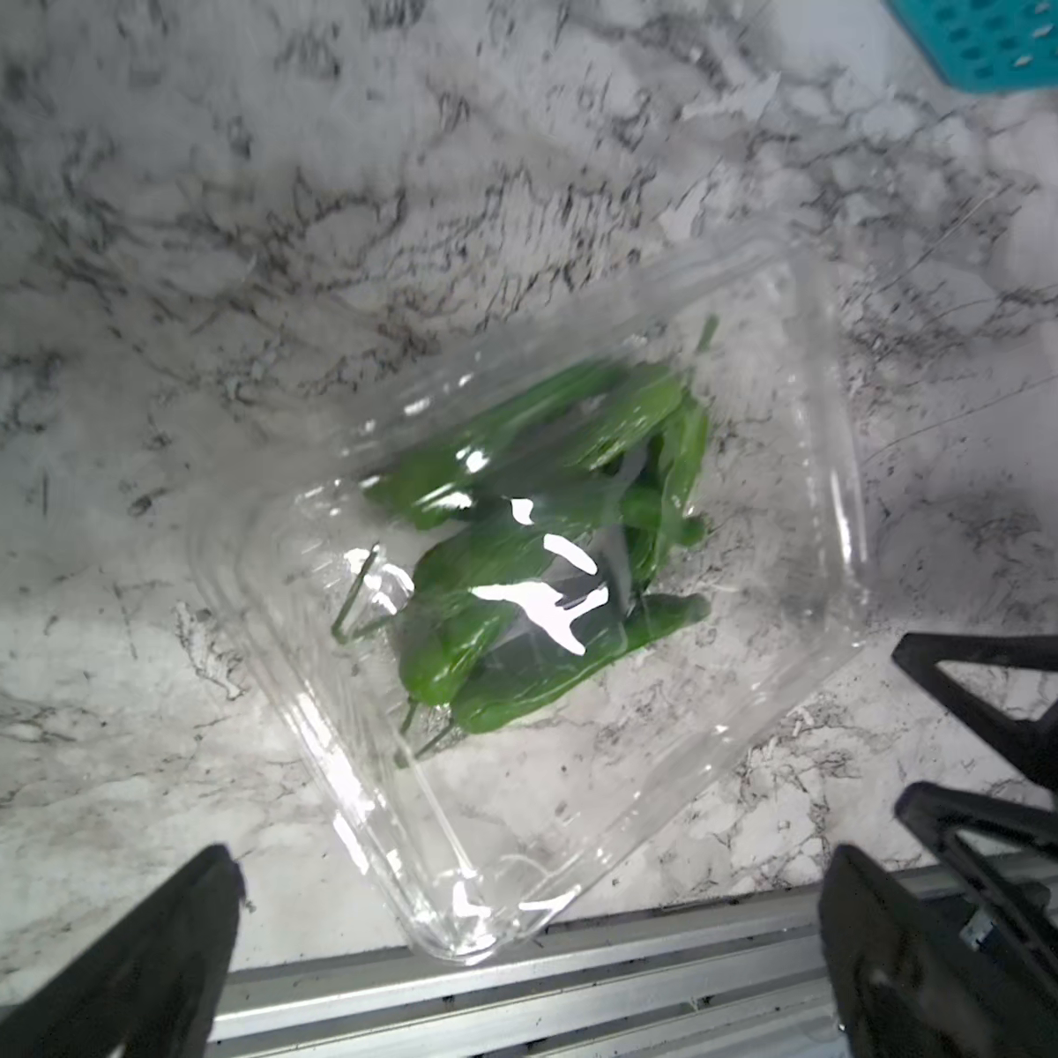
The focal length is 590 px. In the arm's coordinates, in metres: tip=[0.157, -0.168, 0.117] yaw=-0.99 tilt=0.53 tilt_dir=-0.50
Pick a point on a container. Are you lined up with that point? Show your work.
Container: at (484, 824)
Going straight down, the gripper lands at: (362, 637)
Gap right in the picture ≈ 0.040 m
Gap up in the picture ≈ -0.077 m
Picture right, in the arm's axes = (cos(yaw), sin(yaw)) = (cos(-0.99), sin(-0.99)) = (0.549, -0.836)
Picture up, in the arm's axes = (-sin(yaw), cos(yaw)) = (0.836, 0.549)
Move = gap right × picture right + gap up × picture up = 0.040 × (0.549, -0.836) + (-0.077) × (0.836, 0.549) = (-0.042, -0.076) m
New position = tip + move = (0.157, -0.168) + (-0.042, -0.076) = (0.115, -0.244) m
Length of the move = √((-0.042)² + (-0.076)²) = 0.087 m
Lined up (within 0.02 m)? 0.087 ≥ 0.02, so no
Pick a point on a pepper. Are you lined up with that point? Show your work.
Pepper: at (531, 670)
Going straight down, the gripper lands at: (362, 637)
Gap right in the picture ≈ 0.045 m
Gap up in the picture ≈ -0.008 m
Picture right, in the arm's axes = (cos(yaw), sin(yaw)) = (cos(-0.99), sin(-0.99)) = (0.549, -0.836)
Picture up, in the arm's axes = (-sin(yaw), cos(yaw)) = (0.836, 0.549)
Move = gap right × picture right + gap up × picture up = 0.045 × (0.549, -0.836) + (-0.008) × (0.836, 0.549) = (0.018, -0.042) m
New position = tip + move = (0.157, -0.168) + (0.018, -0.042) = (0.175, -0.210) m
Length of the move = √(0.018² + (-0.042)²) = 0.046 m
Lined up (within 0.02 m)? 0.046 ≥ 0.02, so no
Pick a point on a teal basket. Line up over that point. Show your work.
Teal basket: at (1002, 46)
Going straight down, the gripper lands at: (362, 637)
Gap right in the picture ≈ 0.240 m
Gap up in the picture ≈ 0.186 m
Picture right, in the arm's axes = (cos(yaw), sin(yaw)) = (cos(-0.99), sin(-0.99)) = (0.549, -0.836)
Picture up, in the arm's axes = (-sin(yaw), cos(yaw)) = (0.836, 0.549)
Move = gap right × picture right + gap up × picture up = 0.240 × (0.549, -0.836) + 0.186 × (0.836, 0.549) = (0.287, -0.099) m
New position = tip + move = (0.157, -0.168) + (0.287, -0.099) = (0.444, -0.267) m
Length of the move = √(0.287² + (-0.099)²) = 0.304 m
Lined up already (within 0.02 m)? 0.304 ≥ 0.02, so no
